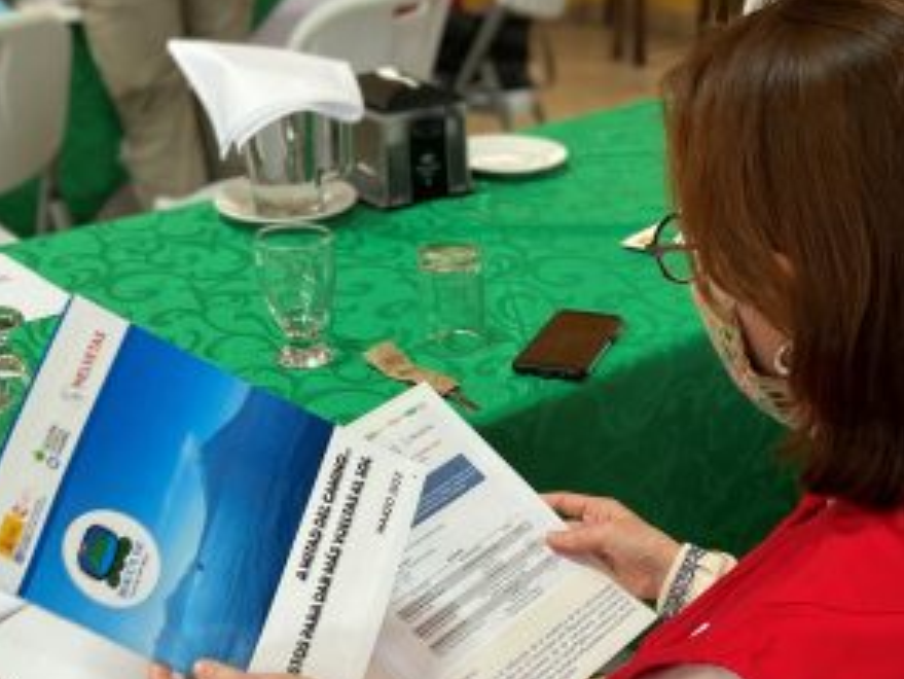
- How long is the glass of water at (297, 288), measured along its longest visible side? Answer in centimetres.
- 13 cm
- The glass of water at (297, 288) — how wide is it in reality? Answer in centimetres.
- 7 cm
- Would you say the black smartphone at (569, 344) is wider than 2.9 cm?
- yes
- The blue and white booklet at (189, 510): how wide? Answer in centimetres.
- 20 cm
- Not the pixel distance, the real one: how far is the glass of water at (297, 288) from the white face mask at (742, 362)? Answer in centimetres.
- 58 cm
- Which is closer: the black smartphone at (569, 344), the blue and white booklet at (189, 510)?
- the blue and white booklet
